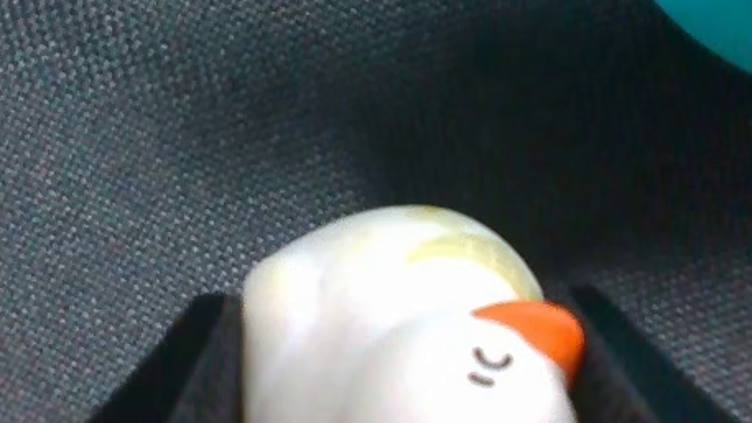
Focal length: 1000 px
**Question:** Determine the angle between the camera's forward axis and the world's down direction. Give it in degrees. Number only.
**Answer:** 11

